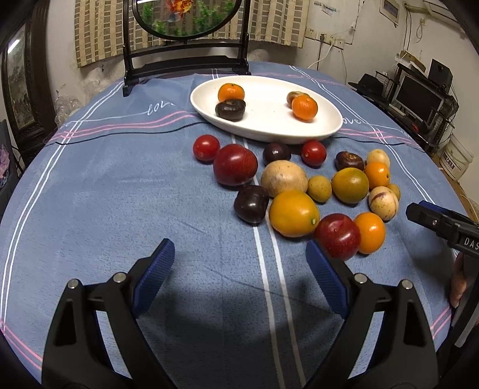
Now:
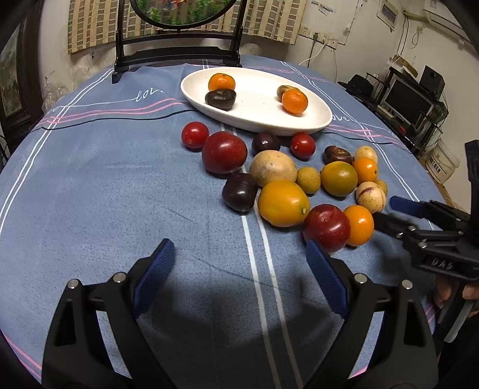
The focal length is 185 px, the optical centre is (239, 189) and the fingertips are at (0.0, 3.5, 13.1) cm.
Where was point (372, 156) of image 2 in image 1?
[384, 159]
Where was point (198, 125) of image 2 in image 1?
[208, 138]
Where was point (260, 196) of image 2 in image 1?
[271, 207]
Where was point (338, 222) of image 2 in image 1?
[347, 231]
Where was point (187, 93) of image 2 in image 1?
[196, 106]
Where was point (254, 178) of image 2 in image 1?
[264, 189]
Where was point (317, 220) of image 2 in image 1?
[326, 230]
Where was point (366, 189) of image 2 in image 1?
[378, 195]
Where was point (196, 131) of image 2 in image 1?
[207, 144]
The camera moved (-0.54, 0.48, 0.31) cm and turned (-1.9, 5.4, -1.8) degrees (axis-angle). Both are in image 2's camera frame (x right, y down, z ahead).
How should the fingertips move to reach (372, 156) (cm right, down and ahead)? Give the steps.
Same point in image 1: (384, 159)
Lens distortion: too large to triangulate
Depth by eye ≈ 21.4 cm
Right of the camera ≈ 19.3 cm
Down from the camera ≈ -4.9 cm
From the fingertips = (right, down, depth) − fingertips = (19.3, -4.9, 21.4) − (0.0, 3.5, 13.1) = (19.3, -8.4, 8.3) cm
Between the fingers? no
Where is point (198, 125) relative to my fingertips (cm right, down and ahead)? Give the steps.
Same point in image 1: (208, 138)
Lens distortion: small
Corrected for the turn = (208, 138) rotated by (1.9, -5.4, 1.8) degrees = (191, 129)
Shift in x = 191 − 198 = -7 px, too small to triangulate
Depth by eye ≈ 18.5 cm
Right of the camera ≈ -4.4 cm
Down from the camera ≈ -6.9 cm
From the fingertips = (right, down, depth) − fingertips = (-4.4, -6.9, 18.5) − (0.0, 3.5, 13.1) = (-4.4, -10.4, 5.4) cm
Between the fingers? no
